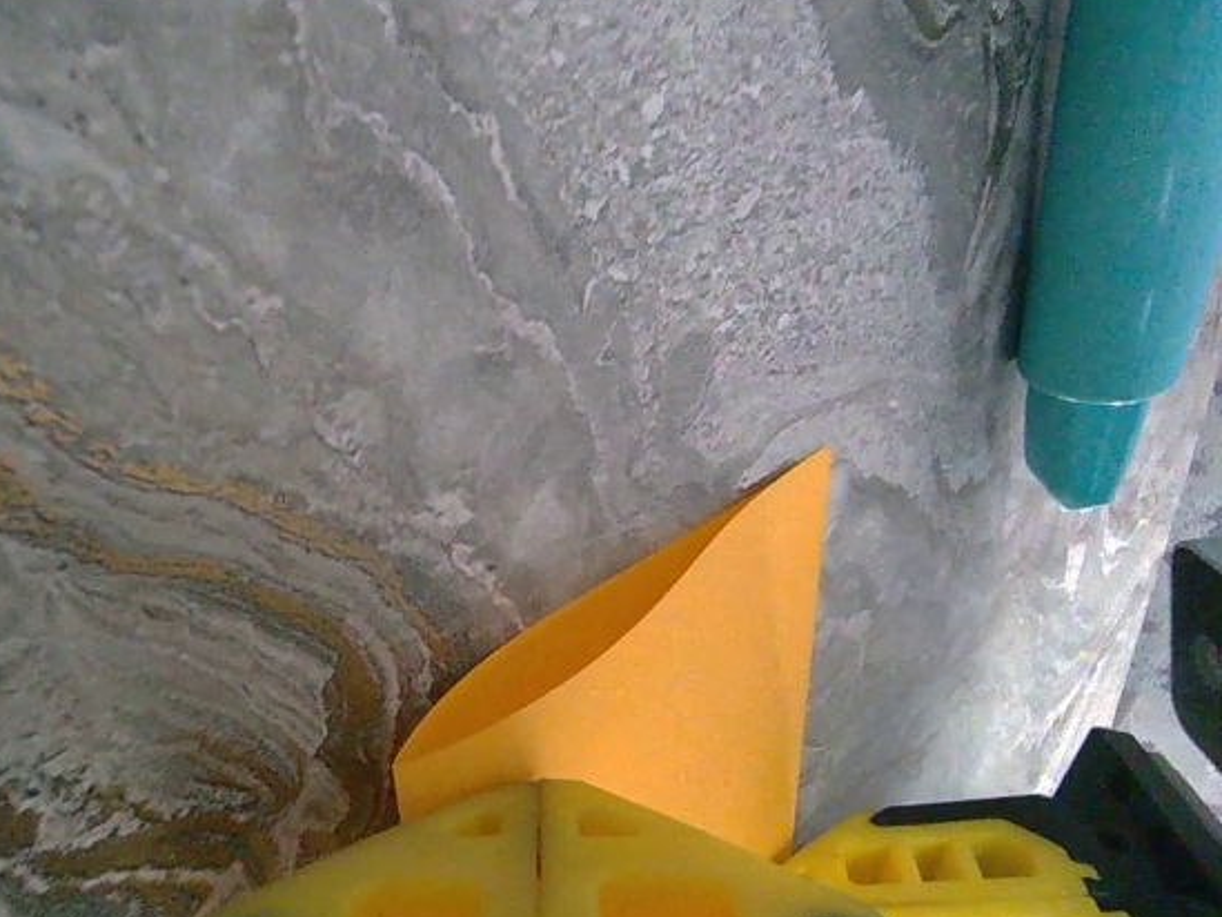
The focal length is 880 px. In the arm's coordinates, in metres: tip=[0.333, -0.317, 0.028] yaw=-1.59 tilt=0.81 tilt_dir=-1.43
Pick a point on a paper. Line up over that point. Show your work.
Paper: at (688, 682)
Where the gripper would land: (460, 785)
Offset right in the image ≈ 0.042 m
Offset up in the image ≈ -0.004 m
Image right, in the arm's axes = (cos(yaw), sin(yaw)) = (cos(-1.59), sin(-1.59)) = (-0.019, -1.000)
Image up, in the arm's axes = (-sin(yaw), cos(yaw)) = (1.000, -0.019)
Move = offset right × image right + offset up × image up = 0.042 × (-0.019, -1.000) + (-0.004) × (1.000, -0.019) = (-0.005, -0.042) m
Target = tip + move = (0.333, -0.317) + (-0.005, -0.042) = (0.328, -0.359) m
Length of the move = √((-0.005)² + (-0.042)²) = 0.042 m
Lined up to begin with (within 0.02 m)? 0.042 ≥ 0.02, so no
